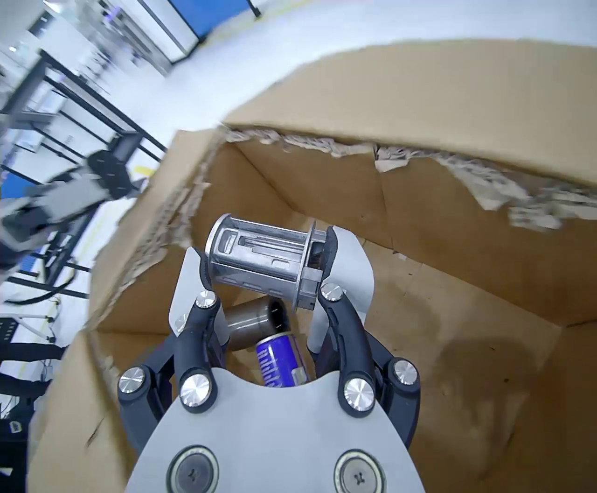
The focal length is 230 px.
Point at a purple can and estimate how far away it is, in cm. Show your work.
Pixel: (278, 356)
Edges: (259, 368), (299, 355)
Span in pixels = sqrt((299 - 259)^2 + (368 - 355)^2) = 42 px
Actual span ≈ 4.0 cm
Depth = focal length * actual span / span in pixels = 230 * 4.0 / 42 = 21.9 cm
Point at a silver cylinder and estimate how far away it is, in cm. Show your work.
Pixel: (253, 320)
Edges: (247, 301), (260, 339)
Span in pixels = sqrt((260 - 247)^2 + (339 - 301)^2) = 40 px
Actual span ≈ 4.3 cm
Depth = focal length * actual span / span in pixels = 230 * 4.3 / 40 = 24.7 cm
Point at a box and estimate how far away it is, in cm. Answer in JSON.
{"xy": [454, 156], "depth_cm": 9.6}
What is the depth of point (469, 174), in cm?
9.3
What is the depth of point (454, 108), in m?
0.101
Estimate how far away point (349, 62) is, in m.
0.161
